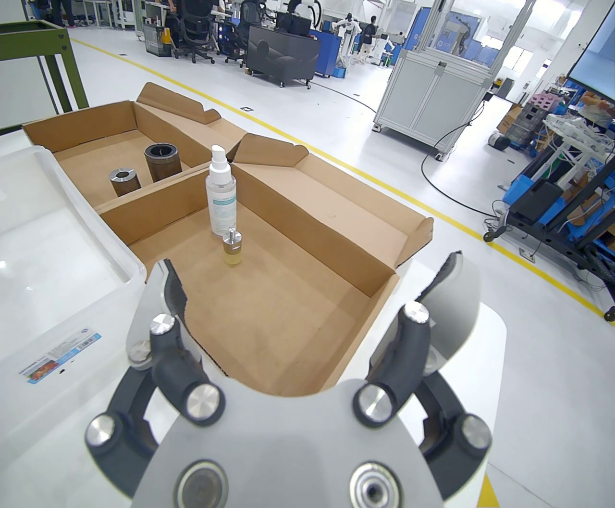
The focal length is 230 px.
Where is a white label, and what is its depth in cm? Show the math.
Location: (223, 203)
Endpoints: (209, 214), (235, 211)
Apparent span = √((235 - 209)² + (214 - 211)²) = 26 px
True span ≈ 3.8 cm
Distance from the camera = focal length × true span / apparent span = 230 × 3.8 / 26 = 33.6 cm
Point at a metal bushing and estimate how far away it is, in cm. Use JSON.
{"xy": [161, 156], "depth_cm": 39.9}
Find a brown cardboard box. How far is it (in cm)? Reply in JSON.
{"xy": [507, 126], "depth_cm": 384.1}
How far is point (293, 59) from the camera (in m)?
3.290
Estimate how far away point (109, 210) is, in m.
0.283
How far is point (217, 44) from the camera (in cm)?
415.8
